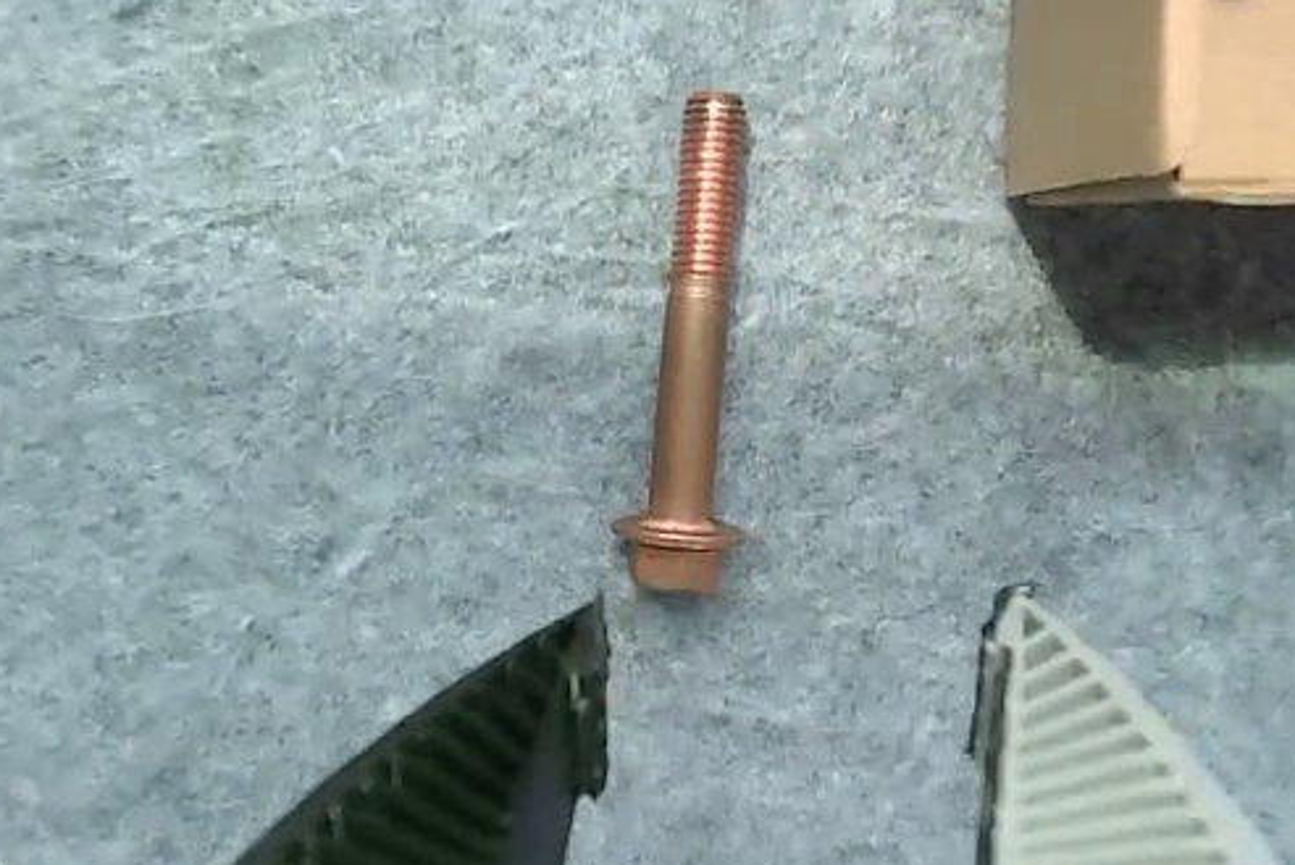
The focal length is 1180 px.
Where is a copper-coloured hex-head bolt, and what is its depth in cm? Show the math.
Position in the image: (676, 540)
Edge pixels: (678, 589), (684, 111)
Apparent size = sqrt((684 - 678)^2 + (589 - 111)^2) = 478 px
Actual size: about 7.3 cm
Distance from the camera = focal length * actual size / apparent size = 1180 * 7.3 / 478 = 18.0 cm
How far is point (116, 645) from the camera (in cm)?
18.9
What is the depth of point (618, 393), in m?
0.187
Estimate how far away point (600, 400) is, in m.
0.187
